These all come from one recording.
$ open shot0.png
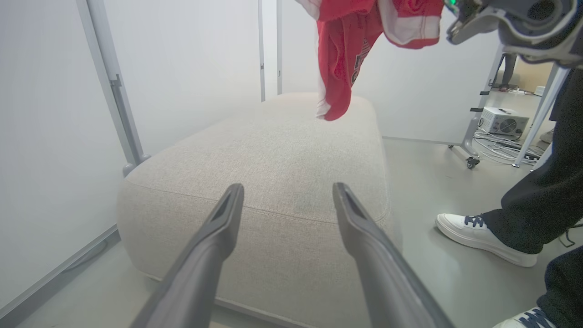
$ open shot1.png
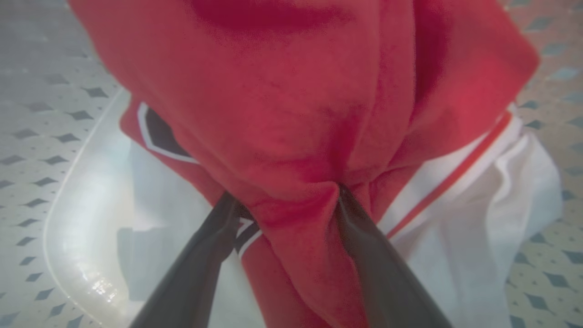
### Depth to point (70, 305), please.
127 millimetres

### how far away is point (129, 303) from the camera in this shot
140 millimetres

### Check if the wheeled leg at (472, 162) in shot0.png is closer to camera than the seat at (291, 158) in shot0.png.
no

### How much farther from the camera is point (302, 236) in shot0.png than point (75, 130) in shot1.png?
234 millimetres

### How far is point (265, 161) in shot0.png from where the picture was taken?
422 millimetres

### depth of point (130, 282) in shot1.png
138 millimetres

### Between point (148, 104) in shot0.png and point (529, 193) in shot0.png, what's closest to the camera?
point (529, 193) in shot0.png

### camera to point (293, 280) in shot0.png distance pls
338 millimetres

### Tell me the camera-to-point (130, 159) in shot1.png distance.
118 millimetres

